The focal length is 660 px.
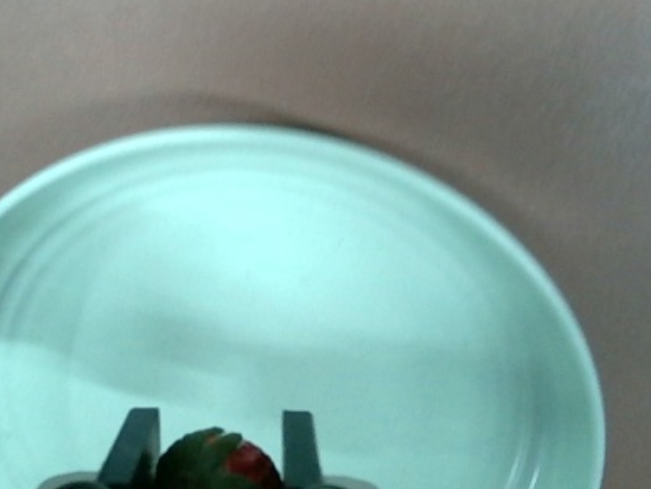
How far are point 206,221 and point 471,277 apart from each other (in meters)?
0.07

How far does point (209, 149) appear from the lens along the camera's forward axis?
0.526 ft

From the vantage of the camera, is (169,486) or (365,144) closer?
(169,486)

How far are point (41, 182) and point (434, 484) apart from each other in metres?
0.15

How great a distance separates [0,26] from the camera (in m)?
0.17

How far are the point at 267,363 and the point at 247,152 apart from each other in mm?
69

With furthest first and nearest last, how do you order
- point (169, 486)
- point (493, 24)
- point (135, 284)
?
point (135, 284) → point (493, 24) → point (169, 486)

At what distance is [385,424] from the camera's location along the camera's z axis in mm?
206

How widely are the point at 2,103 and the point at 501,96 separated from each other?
0.444 feet

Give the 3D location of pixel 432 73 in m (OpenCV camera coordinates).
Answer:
(0.028, -0.045, 0.172)

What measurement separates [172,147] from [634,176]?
123 mm

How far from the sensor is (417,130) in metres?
0.18

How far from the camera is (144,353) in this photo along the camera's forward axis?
7.80 inches

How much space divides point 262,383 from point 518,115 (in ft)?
0.35

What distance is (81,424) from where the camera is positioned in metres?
0.21

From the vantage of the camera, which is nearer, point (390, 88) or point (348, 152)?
point (348, 152)

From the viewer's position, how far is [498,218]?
188mm

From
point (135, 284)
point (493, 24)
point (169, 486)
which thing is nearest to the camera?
point (169, 486)

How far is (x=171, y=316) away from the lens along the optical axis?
19.3 centimetres

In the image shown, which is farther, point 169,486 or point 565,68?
point 565,68

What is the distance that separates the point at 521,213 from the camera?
0.19 meters

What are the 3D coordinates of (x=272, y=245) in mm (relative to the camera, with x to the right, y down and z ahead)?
(-15, 0, 184)

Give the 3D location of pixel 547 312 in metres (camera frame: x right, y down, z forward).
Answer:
(0.055, 0.017, 0.171)
